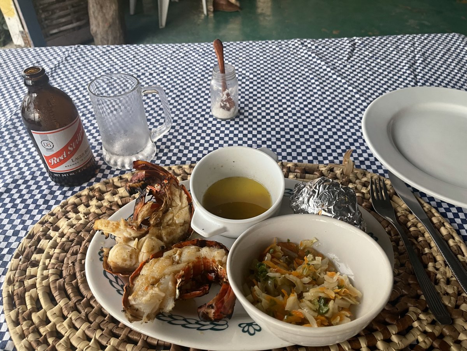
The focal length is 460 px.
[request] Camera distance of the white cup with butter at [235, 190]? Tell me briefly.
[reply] Depth: 51.6 cm.
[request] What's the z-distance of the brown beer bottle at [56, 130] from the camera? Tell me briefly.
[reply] Around 50.8 cm.
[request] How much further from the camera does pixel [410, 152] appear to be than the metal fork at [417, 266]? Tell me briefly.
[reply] 6.9 cm, approximately.
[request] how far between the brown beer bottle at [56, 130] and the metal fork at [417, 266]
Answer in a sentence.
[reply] The distance is about 40.1 cm.
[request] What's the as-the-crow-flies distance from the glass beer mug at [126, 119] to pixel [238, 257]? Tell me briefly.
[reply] About 26.8 cm, straight-line.
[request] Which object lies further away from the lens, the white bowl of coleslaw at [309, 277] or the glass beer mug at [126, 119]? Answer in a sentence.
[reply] The farther one is the glass beer mug.
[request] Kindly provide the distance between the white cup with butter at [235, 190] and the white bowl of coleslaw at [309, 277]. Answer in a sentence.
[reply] I'd say 14.2 cm.
